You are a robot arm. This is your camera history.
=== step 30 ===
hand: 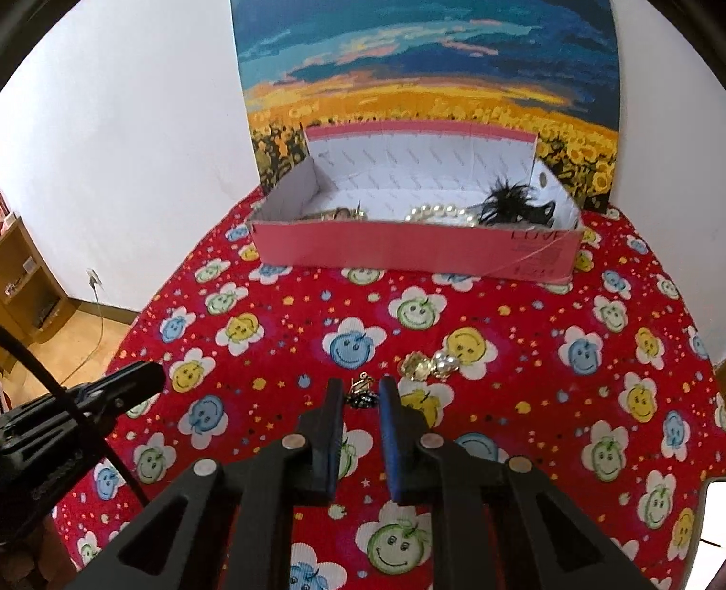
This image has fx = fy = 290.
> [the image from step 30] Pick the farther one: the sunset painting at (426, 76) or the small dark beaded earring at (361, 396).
the sunset painting
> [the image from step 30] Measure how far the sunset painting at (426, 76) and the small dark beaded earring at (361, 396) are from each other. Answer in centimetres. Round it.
33 centimetres
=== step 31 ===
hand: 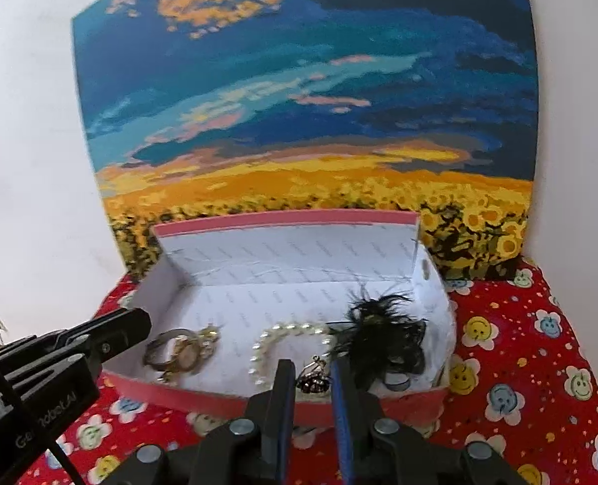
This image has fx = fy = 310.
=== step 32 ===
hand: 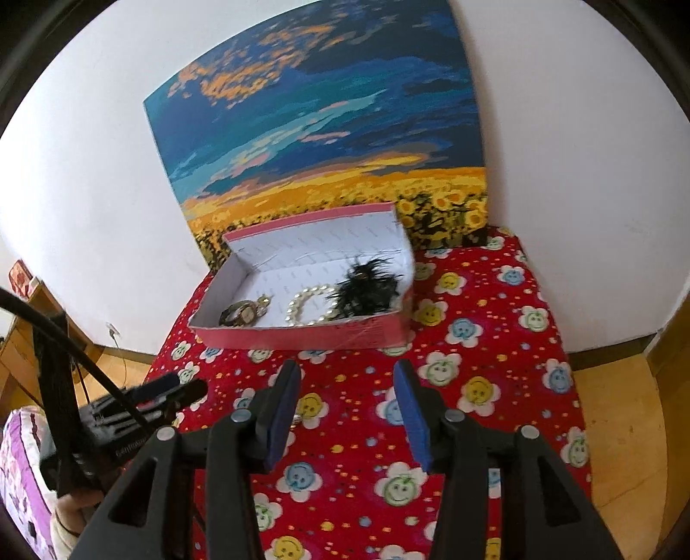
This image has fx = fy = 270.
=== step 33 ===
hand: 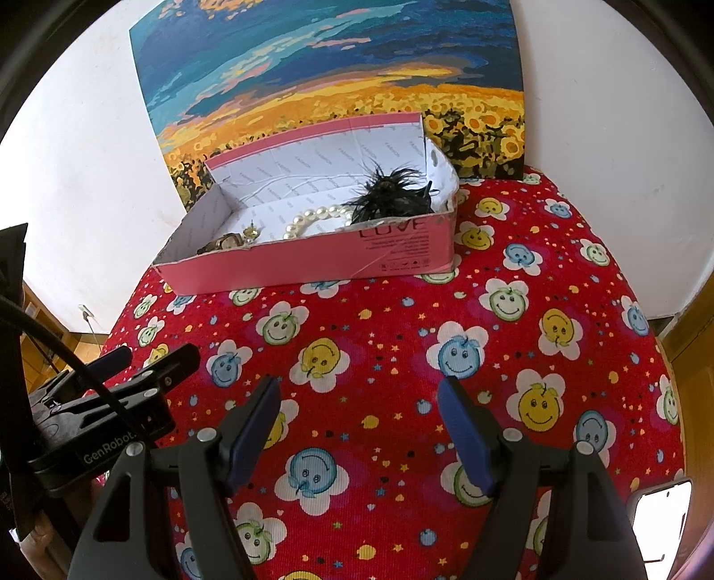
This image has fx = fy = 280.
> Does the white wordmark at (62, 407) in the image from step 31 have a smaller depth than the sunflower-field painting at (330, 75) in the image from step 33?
yes
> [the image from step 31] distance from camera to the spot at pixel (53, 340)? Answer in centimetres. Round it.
12 centimetres
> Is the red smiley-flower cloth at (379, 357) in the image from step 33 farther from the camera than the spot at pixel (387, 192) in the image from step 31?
no
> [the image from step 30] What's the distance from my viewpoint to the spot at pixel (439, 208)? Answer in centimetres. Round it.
28 centimetres
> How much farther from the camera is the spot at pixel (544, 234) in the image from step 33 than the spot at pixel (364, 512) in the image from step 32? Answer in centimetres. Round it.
4 centimetres
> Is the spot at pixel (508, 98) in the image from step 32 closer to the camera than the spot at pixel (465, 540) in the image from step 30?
no
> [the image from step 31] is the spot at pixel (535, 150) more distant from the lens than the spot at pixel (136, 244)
no
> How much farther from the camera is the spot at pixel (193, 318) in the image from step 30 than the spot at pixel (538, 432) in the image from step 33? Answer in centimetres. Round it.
11 centimetres
